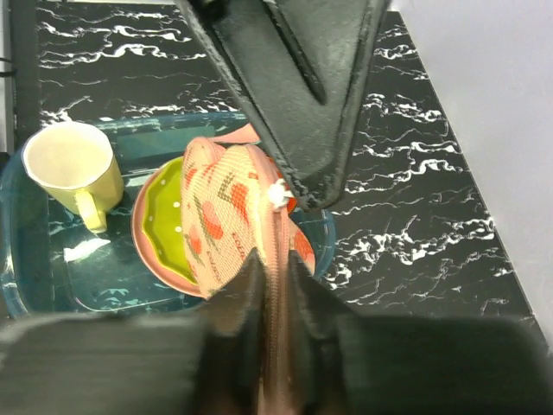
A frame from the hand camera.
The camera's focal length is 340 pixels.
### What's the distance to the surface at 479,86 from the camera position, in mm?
594 millimeters

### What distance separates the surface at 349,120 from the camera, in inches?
4.0 inches

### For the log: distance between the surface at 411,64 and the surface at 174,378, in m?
0.797 meters

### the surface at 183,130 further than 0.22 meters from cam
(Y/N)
Y

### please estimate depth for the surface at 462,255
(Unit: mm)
571 millimeters

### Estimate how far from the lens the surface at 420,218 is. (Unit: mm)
575 millimeters

